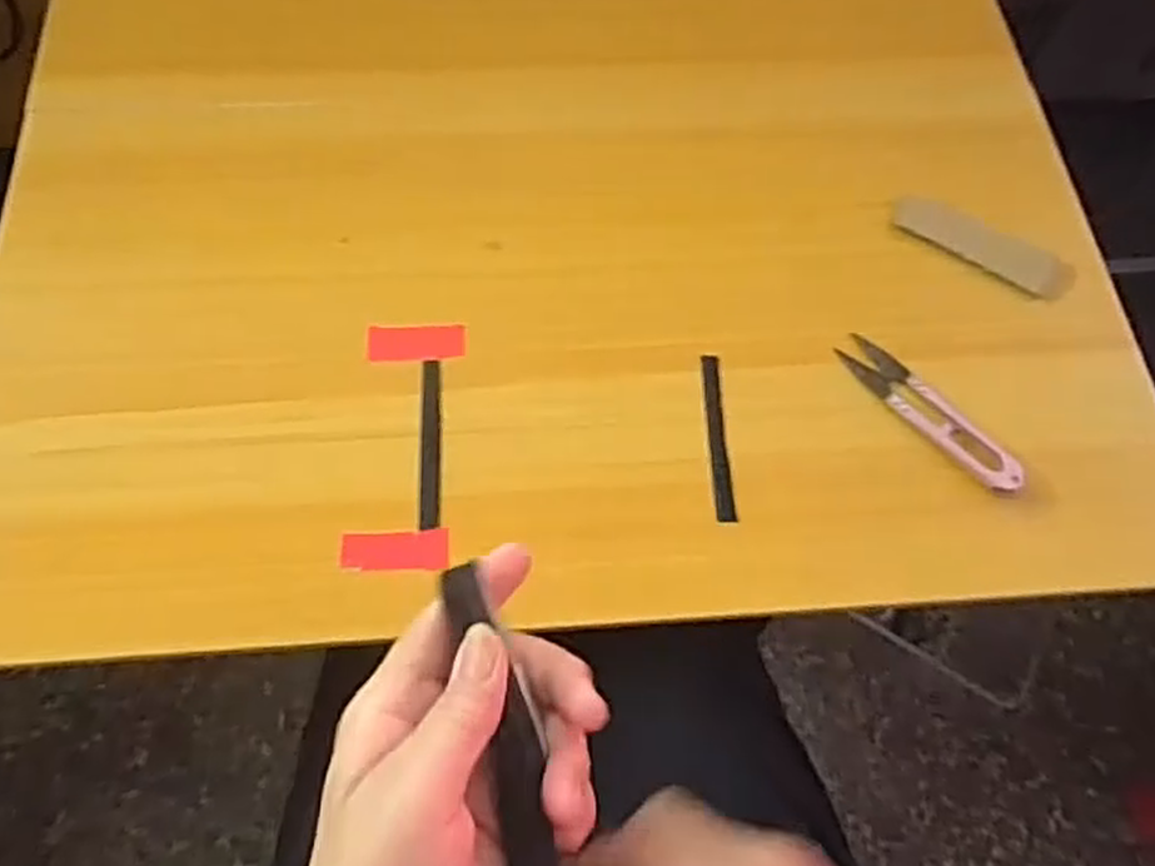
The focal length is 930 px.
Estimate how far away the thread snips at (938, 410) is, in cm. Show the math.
Edges: (849, 345), (1022, 492)
Actual size ≈ 11.2 cm
Apparent size = √((1022 - 849)² + (492 - 345)²) = 227 px
Depth = focal length × actual size / apparent size = 930 × 11.2 / 227 = 45.9 cm
